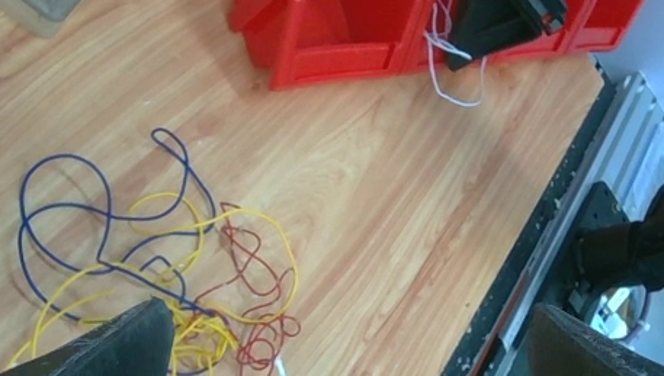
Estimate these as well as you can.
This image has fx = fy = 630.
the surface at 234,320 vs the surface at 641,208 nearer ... The surface at 234,320.
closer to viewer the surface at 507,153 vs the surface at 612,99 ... The surface at 507,153.
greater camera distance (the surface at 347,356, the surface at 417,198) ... The surface at 417,198.
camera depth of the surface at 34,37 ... 37.1 centimeters.
